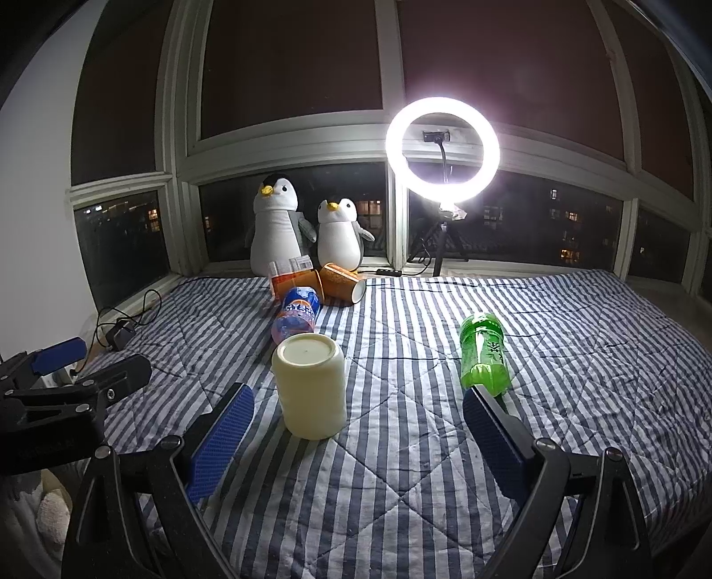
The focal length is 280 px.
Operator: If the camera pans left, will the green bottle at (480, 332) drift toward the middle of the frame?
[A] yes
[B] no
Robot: [B] no
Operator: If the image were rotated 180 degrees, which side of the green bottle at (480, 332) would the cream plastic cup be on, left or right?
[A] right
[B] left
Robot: [A] right
